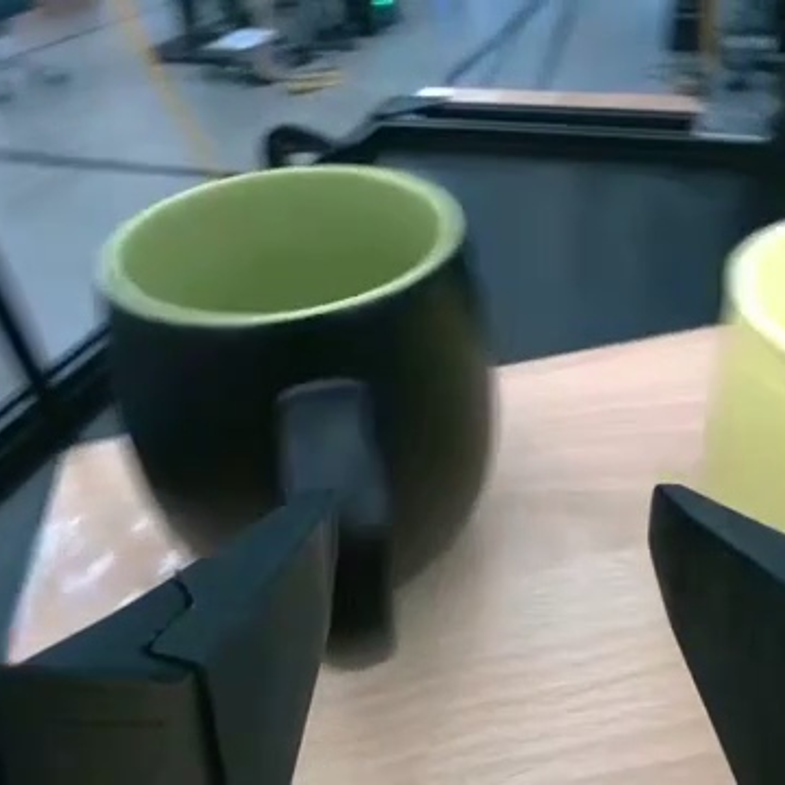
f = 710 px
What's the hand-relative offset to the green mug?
3.7 centimetres left / 1.4 centimetres up / 4.1 centimetres forward
